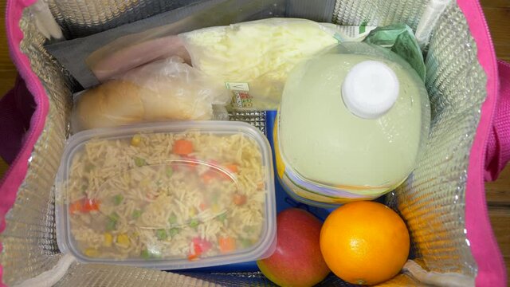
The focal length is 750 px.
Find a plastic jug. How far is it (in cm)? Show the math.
Location: (351, 124)
Endpoints: (295, 198), (400, 57)
Size in the image = sqrt((400 - 295)^2 + (198 - 57)^2) = 176 px
Physical size ≈ 13.2 cm
Distance = focal length * physical size / size in the image = 750 * 13.2 / 176 = 56.2 cm
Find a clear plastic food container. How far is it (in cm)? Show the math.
Location: (167, 194)
Endpoints: (56, 198), (272, 193)
Size in the image = sqrt((272 - 56)^2 + (198 - 193)^2) = 216 px
Physical size ≈ 17.6 cm
Distance = focal length * physical size / size in the image = 750 * 17.6 / 216 = 61.1 cm
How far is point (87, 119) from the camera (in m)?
0.613
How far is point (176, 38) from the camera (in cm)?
60.1
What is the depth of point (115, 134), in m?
0.621
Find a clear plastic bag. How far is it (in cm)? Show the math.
Location: (150, 96)
Endpoints: (73, 111), (221, 85)
Size in the image = sqrt((221 - 73)^2 + (111 - 85)^2) = 150 px
Physical size ≈ 12.4 cm
Distance = focal length * physical size / size in the image = 750 * 12.4 / 150 = 62.0 cm
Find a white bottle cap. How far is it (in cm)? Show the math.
Location: (370, 89)
Endpoints: (353, 113), (386, 65)
Size in the image = sqrt((386 - 353)^2 + (113 - 65)^2) = 58 px
Physical size ≈ 3.8 cm
Distance = focal length * physical size / size in the image = 750 * 3.8 / 58 = 49.1 cm
